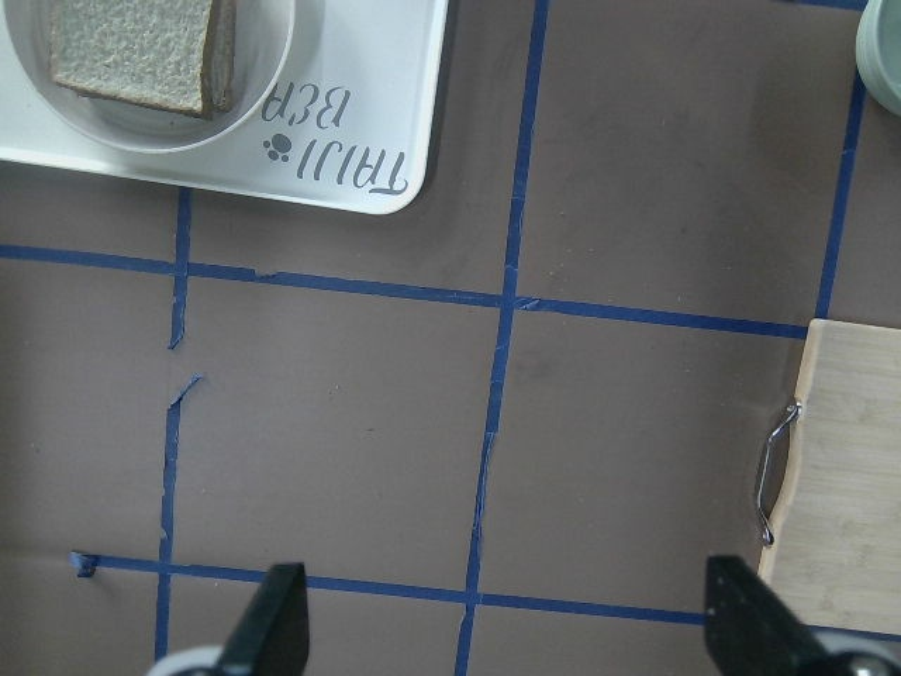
[request] I'd like to know the vertical offset, gripper frame, from my fingers' line to the bread at (161, 55). Tell me briefly.
[reply] Looks like 21.2cm up.
[request] To get my fingers lined up with the bread at (161, 55), which way and how far do I move sideways? Tell me briefly.
[reply] Something like 20.5cm left.
[request] Give me the depth of the bread at (161, 55). Tell me briefly.
[reply] Approximately 42.9cm.
